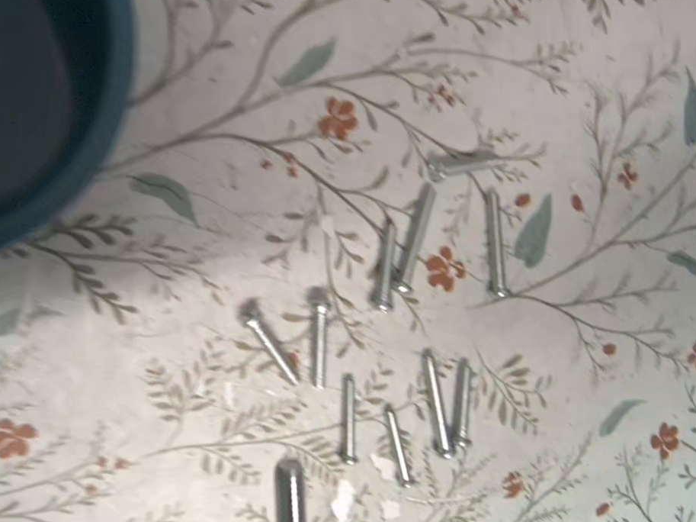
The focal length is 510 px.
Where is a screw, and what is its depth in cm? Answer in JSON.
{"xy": [247, 313], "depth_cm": 19.2}
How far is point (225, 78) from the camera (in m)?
0.183
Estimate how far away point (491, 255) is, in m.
0.219
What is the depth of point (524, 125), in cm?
22.1
